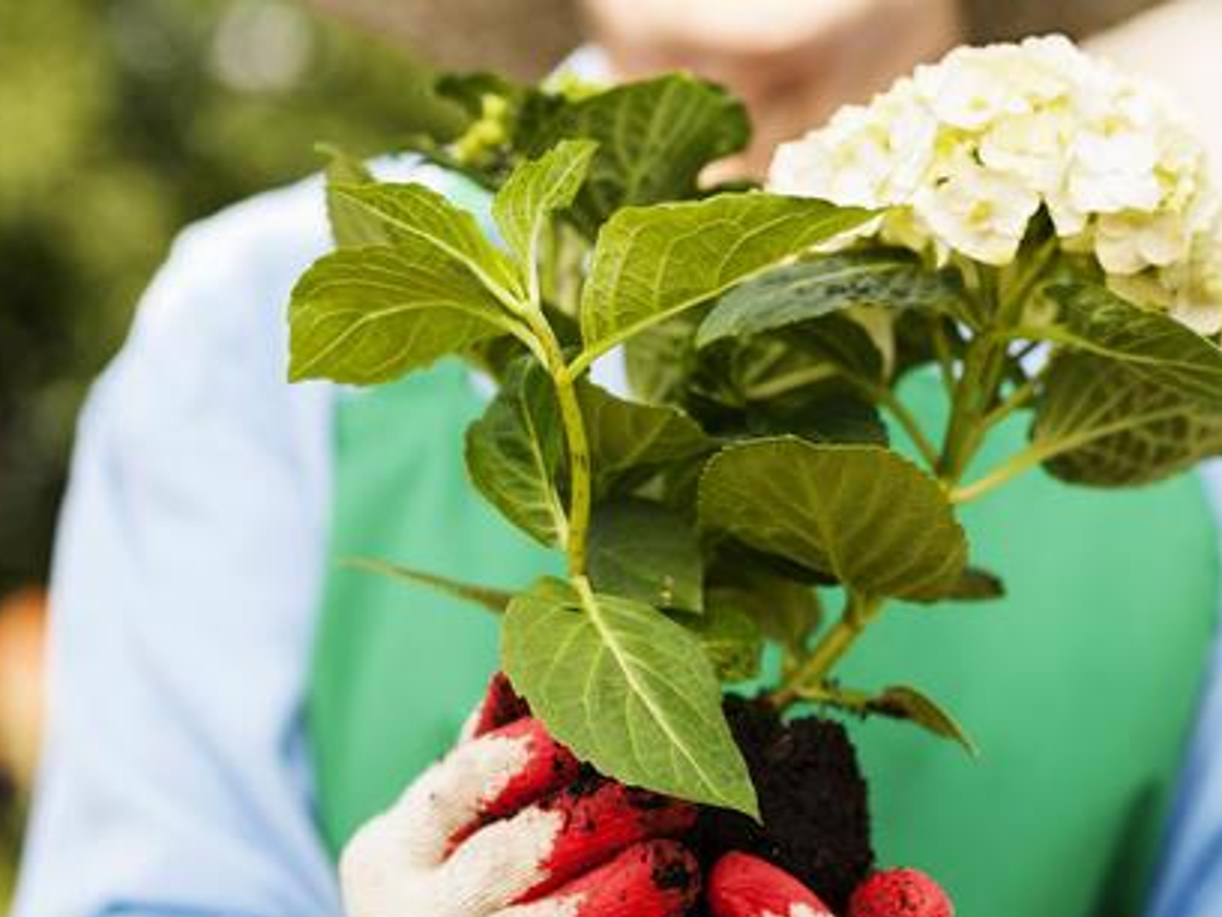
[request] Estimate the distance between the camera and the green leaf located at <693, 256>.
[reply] 92.5 cm
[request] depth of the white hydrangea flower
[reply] 93.5 cm
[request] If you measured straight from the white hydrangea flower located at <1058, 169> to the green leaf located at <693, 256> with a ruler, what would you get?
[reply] 10.3 cm
